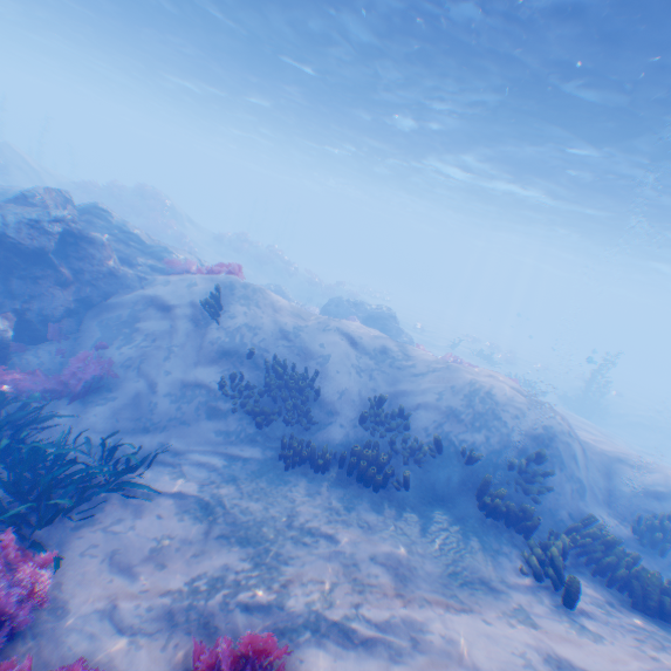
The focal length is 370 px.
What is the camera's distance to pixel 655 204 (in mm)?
20557

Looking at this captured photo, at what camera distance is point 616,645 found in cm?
525

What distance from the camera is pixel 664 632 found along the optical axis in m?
5.75

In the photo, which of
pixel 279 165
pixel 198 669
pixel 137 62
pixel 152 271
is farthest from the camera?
pixel 279 165

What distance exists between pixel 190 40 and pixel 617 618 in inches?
1097

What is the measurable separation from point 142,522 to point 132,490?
92 centimetres

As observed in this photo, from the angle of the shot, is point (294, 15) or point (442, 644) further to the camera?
point (294, 15)

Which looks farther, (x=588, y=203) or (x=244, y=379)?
(x=588, y=203)

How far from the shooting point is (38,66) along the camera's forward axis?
4512 centimetres

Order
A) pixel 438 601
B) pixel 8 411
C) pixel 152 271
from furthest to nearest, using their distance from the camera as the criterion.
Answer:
pixel 152 271, pixel 8 411, pixel 438 601

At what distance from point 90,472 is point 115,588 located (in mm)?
2285

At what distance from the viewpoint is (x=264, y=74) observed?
21.6 m

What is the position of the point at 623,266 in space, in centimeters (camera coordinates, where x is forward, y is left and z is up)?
(4319, -3341, 795)

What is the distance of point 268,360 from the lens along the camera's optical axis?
36.0 ft

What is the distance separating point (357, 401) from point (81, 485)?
6.46 m

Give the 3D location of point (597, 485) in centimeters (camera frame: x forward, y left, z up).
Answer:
(984, -699, -401)

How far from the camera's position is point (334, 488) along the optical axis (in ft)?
26.9

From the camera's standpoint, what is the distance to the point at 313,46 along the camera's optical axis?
16.2m

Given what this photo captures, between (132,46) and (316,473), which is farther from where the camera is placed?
(132,46)

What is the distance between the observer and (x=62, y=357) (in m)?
10.1

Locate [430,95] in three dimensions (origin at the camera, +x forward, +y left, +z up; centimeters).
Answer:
(1695, -427, 1075)

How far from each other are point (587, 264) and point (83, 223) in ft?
189

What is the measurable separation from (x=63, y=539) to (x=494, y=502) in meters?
7.76
